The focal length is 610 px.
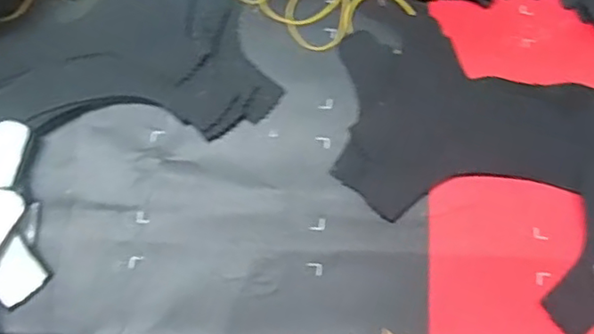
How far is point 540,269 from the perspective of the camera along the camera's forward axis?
1.070 feet

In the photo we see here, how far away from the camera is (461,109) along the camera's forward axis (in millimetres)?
350

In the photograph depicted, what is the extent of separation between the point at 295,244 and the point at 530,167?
0.14m

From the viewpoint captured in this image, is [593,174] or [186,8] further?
[186,8]

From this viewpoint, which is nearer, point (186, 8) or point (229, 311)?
point (229, 311)

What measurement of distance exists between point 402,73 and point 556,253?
133 mm

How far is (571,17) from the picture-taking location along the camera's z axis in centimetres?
36.6

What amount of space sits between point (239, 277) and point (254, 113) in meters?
0.09

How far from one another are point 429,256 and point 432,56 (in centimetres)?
11.8

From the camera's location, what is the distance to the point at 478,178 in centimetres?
34.2

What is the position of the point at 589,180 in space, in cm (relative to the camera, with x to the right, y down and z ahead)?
(16.7, 0.8, 33.6)

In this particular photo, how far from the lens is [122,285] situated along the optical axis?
1.126 feet

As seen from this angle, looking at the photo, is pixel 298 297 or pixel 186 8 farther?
pixel 186 8

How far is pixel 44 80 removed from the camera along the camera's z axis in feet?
1.21

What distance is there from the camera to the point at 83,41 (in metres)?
0.38

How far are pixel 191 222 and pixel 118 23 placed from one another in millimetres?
131

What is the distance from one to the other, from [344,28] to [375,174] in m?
0.09

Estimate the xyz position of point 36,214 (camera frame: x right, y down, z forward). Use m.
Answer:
(-0.139, 0.024, 0.355)

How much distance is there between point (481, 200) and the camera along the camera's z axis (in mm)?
339

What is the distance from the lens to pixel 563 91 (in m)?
0.35

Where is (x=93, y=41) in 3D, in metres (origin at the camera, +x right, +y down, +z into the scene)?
(-0.120, -0.076, 0.378)
